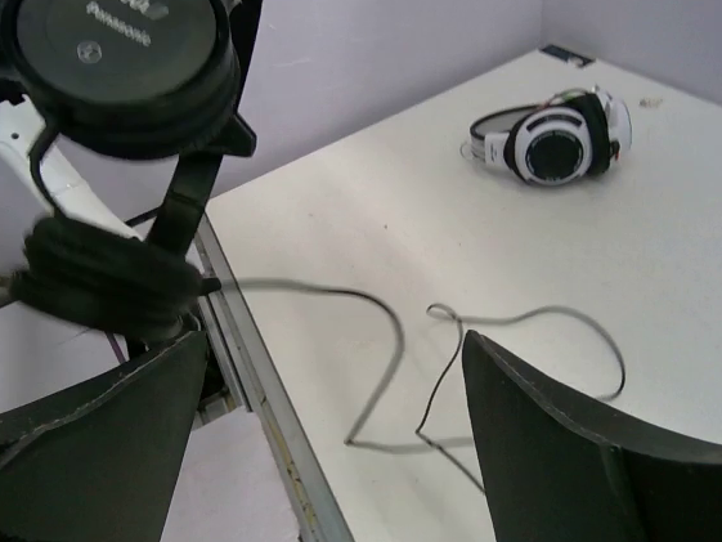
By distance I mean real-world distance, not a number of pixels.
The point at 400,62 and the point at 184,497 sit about 730 mm from each other.
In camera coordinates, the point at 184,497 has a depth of 467 mm.
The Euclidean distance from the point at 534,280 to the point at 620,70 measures 484 mm.
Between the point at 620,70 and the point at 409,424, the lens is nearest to the point at 409,424.
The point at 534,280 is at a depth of 562 mm.
